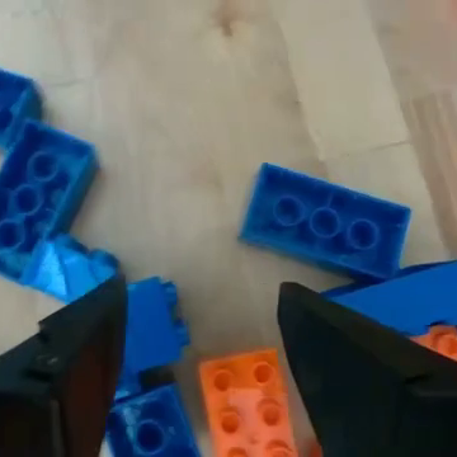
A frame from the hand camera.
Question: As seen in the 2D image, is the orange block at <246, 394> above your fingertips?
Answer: no

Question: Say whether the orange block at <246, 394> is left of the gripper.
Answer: no

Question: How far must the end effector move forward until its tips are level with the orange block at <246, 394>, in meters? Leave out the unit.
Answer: 0.030

